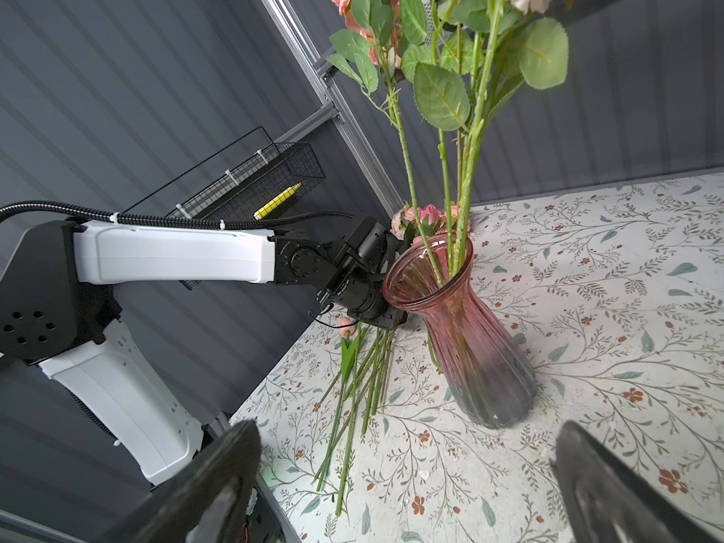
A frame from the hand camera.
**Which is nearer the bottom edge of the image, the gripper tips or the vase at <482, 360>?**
the gripper tips

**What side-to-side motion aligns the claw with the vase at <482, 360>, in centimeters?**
right 8.1 centimeters

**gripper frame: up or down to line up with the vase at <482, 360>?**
down

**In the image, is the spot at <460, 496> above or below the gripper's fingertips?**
below

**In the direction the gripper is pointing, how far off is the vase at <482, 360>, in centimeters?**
17.8 centimeters

